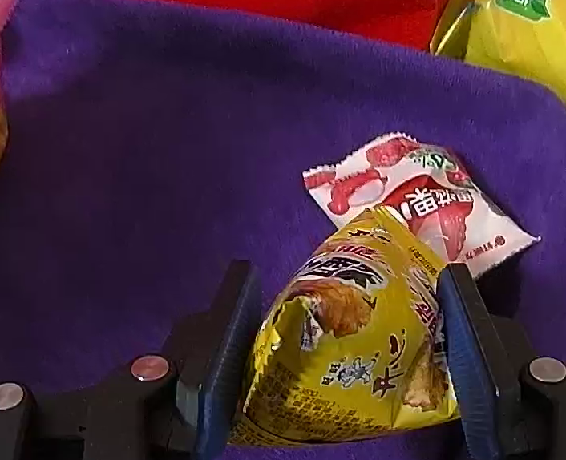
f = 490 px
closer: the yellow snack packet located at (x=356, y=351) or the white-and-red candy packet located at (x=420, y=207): yellow snack packet
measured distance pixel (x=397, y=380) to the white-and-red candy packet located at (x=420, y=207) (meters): 0.087
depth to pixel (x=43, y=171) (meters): 0.213
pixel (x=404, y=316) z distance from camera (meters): 0.103
